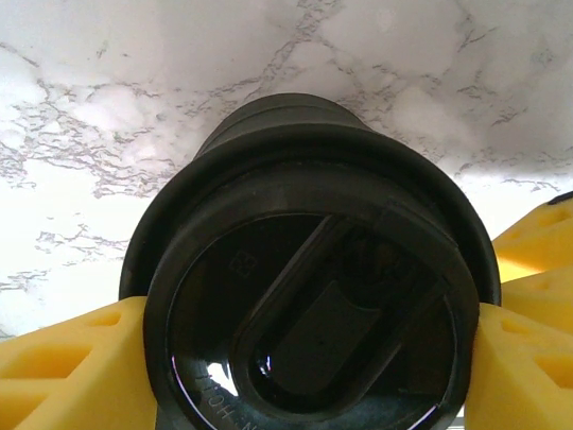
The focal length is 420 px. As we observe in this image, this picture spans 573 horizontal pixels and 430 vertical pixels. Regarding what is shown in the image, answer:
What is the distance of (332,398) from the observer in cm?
8.2

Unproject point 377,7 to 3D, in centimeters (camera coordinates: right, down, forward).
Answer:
(3.8, -8.6, 16.6)

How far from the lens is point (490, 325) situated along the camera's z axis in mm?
80

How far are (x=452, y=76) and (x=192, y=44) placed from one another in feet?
0.371

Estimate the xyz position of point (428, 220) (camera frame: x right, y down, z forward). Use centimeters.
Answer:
(2.7, 0.1, 7.7)

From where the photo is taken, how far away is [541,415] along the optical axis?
5.9 cm

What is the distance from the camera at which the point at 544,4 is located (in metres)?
0.166

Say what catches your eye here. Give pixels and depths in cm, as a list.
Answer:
- top lid (308, 307): 7.9 cm

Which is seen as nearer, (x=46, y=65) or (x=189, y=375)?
(x=189, y=375)

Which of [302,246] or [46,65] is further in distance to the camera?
[46,65]

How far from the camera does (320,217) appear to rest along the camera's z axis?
77mm

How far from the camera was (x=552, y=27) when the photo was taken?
6.69 inches

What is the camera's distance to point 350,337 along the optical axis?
80 mm

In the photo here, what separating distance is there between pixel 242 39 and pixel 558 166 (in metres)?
0.161

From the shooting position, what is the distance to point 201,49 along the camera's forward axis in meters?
0.171

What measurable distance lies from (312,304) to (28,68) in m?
0.165

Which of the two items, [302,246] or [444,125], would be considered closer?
[302,246]

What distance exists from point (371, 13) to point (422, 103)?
45 millimetres
